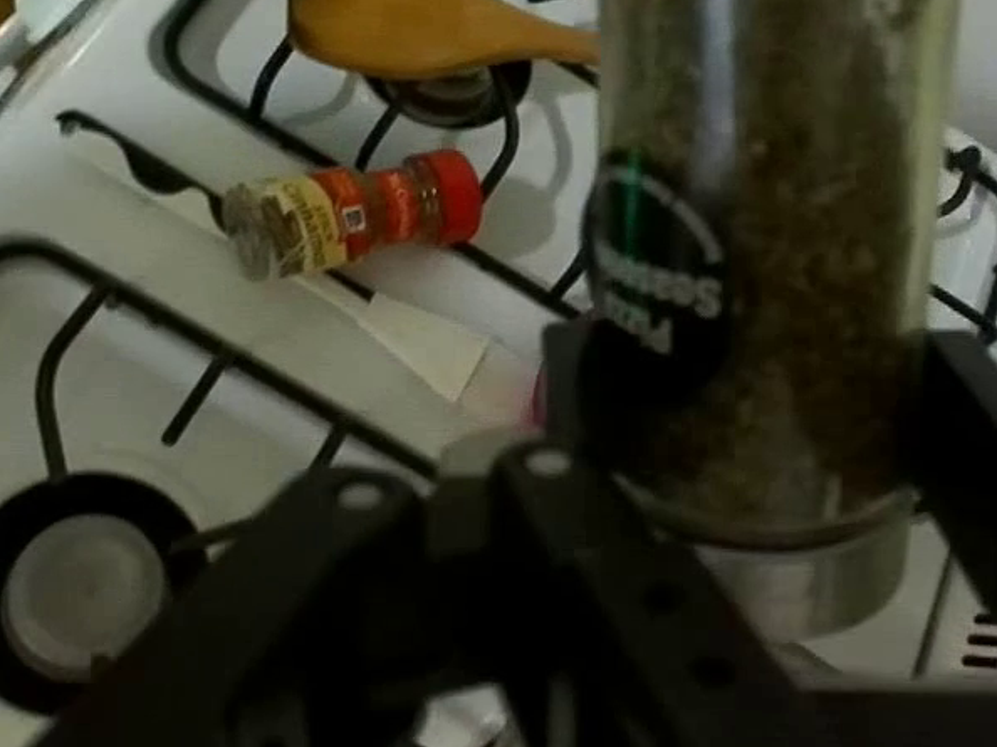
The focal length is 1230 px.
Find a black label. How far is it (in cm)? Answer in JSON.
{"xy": [658, 264], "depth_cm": 14.0}
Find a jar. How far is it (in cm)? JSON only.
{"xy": [307, 222], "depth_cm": 53.2}
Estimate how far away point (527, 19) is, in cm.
61.5
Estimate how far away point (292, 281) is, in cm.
56.9
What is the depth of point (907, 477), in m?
0.15
